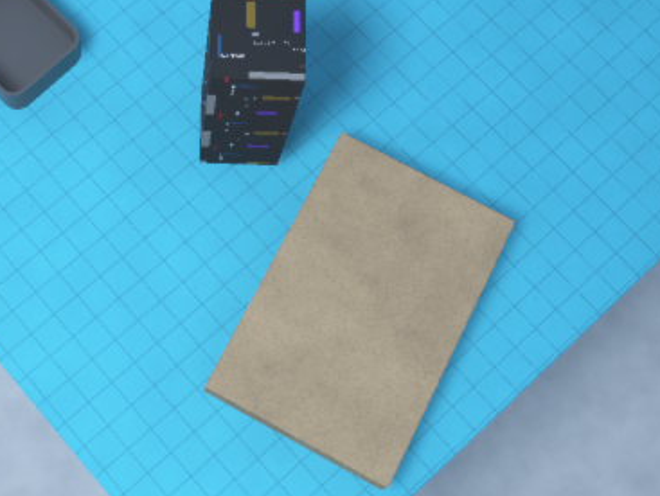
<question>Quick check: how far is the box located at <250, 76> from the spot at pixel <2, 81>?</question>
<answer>~30 cm</answer>
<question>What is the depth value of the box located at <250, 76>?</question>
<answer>~86 cm</answer>
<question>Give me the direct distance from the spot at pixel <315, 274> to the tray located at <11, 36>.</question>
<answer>~35 cm</answer>
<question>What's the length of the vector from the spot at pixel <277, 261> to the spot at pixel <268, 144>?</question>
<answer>~10 cm</answer>
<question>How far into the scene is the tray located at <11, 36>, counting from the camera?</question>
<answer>~106 cm</answer>
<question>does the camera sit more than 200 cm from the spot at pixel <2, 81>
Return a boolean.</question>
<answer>False</answer>
